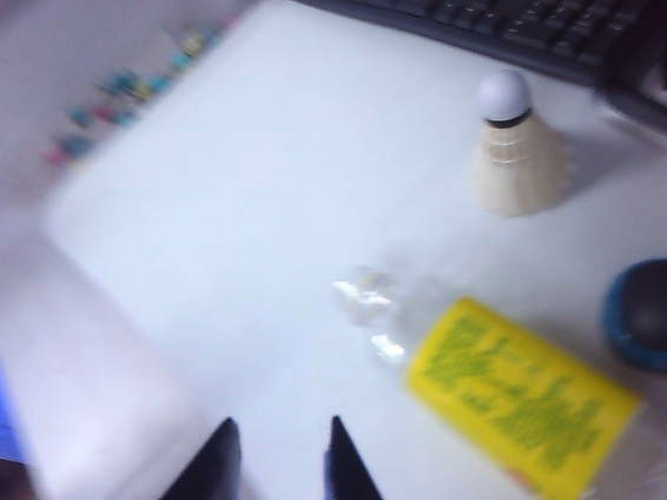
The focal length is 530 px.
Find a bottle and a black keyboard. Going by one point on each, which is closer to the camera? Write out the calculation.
Bottle: pixel (574, 435), depth ≈ 20.5 cm
Black keyboard: pixel (556, 5), depth ≈ 36.8 cm
Compare the depths: 20.5 < 36.8
Closer to the camera: bottle
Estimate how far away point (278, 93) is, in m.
0.48
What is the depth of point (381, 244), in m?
0.35
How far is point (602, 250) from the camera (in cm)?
29.7
